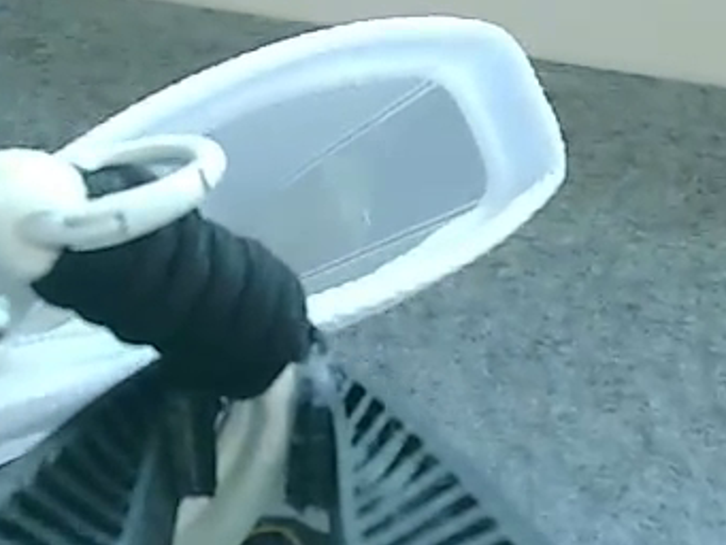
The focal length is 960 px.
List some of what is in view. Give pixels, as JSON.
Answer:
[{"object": "pouch", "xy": [345, 162]}]

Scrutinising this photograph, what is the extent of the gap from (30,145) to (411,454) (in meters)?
0.345

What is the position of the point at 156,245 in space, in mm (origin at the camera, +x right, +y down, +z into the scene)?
(-21, -3, 97)

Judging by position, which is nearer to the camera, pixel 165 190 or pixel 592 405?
pixel 165 190

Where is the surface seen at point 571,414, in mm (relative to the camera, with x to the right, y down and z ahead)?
(70, 47, 334)

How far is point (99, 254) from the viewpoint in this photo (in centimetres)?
9.6

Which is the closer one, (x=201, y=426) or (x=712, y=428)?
(x=201, y=426)

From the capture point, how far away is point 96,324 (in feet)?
0.336

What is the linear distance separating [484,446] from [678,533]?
0.062m

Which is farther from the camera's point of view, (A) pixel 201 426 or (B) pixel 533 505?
(B) pixel 533 505

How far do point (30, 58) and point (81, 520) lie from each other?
0.407 metres

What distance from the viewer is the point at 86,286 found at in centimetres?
9.7

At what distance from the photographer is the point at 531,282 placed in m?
0.378

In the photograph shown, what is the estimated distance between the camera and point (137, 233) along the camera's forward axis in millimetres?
96

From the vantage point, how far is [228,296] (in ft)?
0.337

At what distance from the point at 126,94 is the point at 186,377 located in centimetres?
35.5

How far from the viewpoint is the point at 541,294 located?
374mm

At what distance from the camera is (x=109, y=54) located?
0.464 meters
